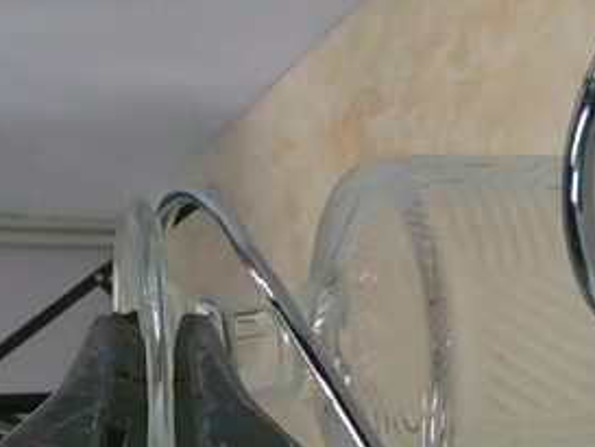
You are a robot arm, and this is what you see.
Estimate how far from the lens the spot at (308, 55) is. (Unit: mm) Maybe 808 millimeters.
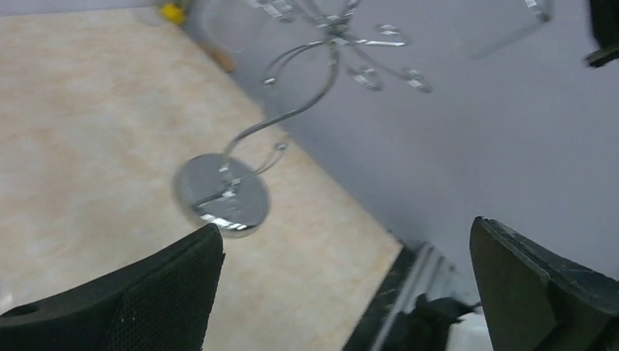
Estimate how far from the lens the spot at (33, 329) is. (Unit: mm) Maybe 63 millimeters.
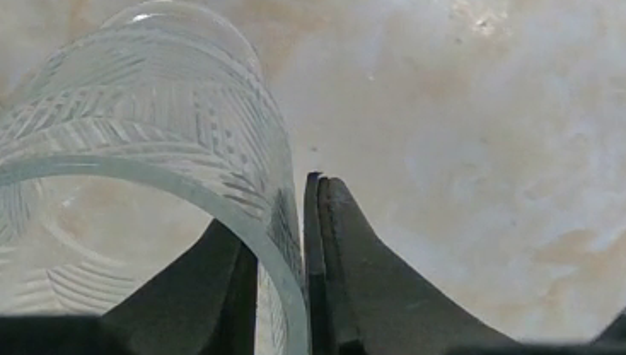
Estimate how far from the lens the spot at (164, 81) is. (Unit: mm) Maybe 138 millimeters.
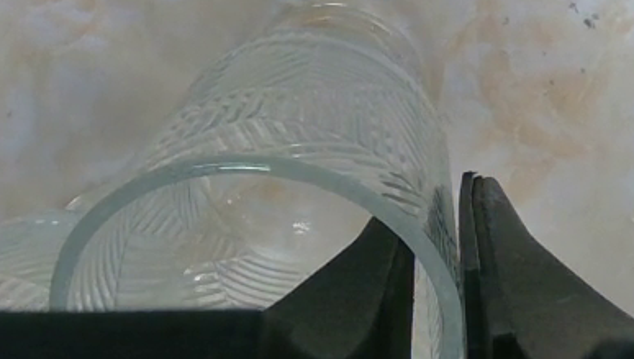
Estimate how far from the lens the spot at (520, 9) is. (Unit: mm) Maybe 212 millimeters.
